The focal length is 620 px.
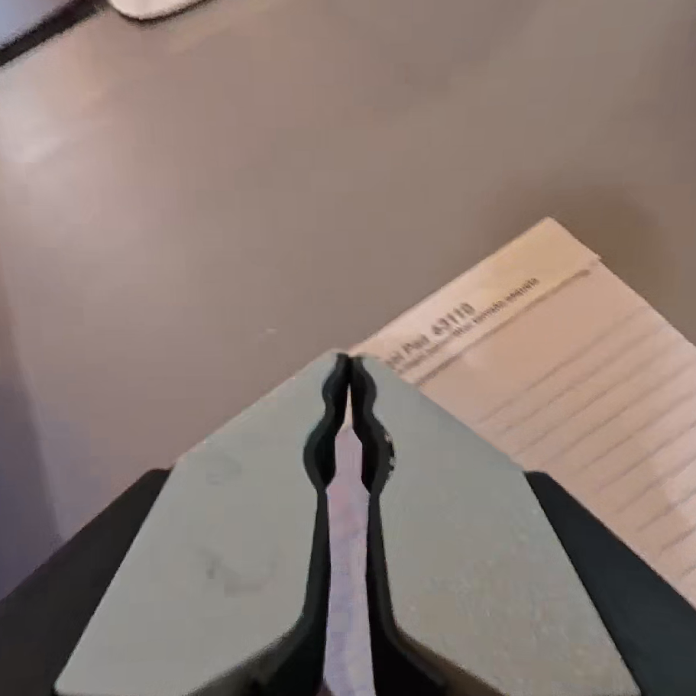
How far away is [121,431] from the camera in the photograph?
196 mm

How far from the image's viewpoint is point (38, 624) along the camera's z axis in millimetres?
69

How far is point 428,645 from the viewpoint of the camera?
0.217 ft

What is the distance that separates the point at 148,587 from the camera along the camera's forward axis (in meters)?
0.07

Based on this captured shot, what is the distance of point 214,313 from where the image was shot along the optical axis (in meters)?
0.21

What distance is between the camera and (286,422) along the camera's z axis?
10.5cm

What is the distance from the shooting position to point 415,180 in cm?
21.8
